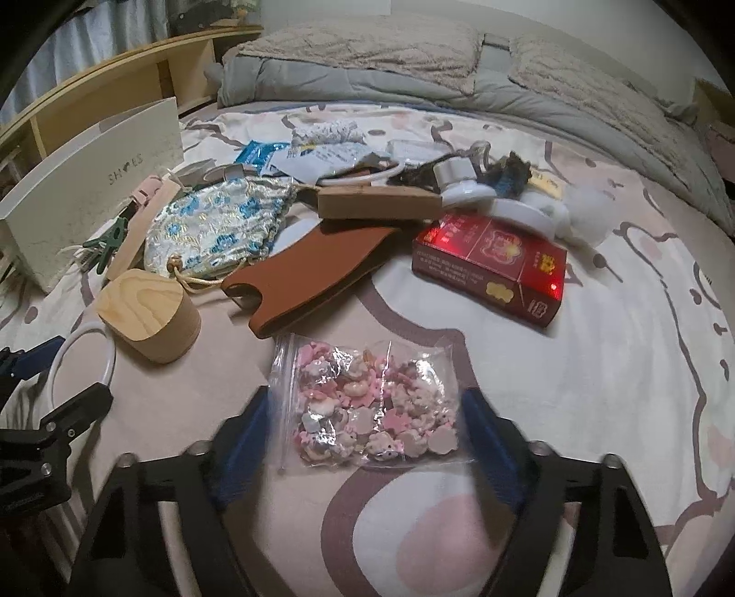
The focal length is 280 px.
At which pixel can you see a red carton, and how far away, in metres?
(489, 267), 0.135 metres

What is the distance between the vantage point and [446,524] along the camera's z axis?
3.18 inches

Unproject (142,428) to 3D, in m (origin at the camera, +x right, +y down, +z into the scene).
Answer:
(-0.110, 0.054, 0.097)

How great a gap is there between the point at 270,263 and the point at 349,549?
0.440 feet

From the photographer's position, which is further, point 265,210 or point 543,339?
point 265,210

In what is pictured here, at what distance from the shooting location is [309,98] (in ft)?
1.858

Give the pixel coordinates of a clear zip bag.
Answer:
(368, 404)

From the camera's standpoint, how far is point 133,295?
0.407 feet

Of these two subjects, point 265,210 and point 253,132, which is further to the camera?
point 253,132

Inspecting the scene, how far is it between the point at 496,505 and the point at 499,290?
0.104 m

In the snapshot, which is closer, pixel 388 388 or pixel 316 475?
pixel 316 475

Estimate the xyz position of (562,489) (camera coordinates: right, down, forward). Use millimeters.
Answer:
(50, 45, 51)

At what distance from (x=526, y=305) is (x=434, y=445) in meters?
0.086

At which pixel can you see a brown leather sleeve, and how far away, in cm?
[313,276], 13.1 cm

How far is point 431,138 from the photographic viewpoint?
0.306m

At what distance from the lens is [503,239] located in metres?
0.151

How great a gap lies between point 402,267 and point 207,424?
13.3cm

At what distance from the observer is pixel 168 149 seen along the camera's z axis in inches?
11.32

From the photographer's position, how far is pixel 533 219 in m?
0.147

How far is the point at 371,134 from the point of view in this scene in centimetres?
31.7
